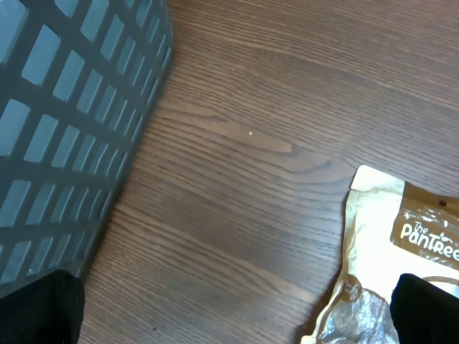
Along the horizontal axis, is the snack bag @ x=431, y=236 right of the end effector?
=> Yes.
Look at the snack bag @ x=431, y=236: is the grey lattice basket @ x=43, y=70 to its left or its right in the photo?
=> Left.
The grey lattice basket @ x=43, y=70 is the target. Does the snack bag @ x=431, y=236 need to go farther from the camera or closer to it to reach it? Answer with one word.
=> Closer.
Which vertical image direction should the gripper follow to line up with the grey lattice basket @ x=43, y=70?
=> Up.
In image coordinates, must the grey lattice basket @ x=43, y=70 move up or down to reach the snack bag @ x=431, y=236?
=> Down.
